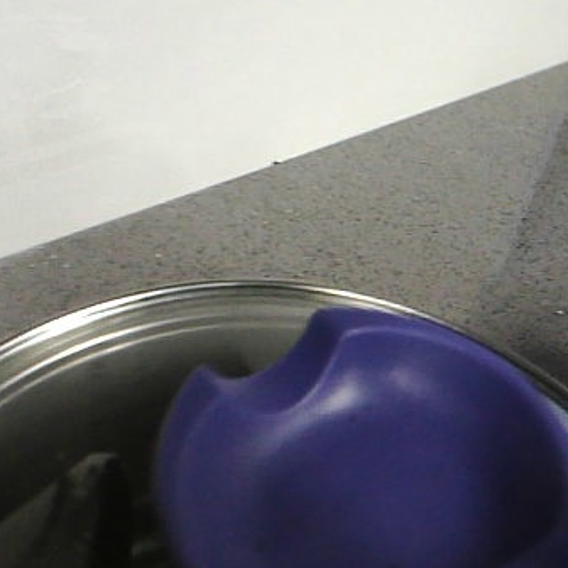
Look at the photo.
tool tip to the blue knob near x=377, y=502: 0.3 cm
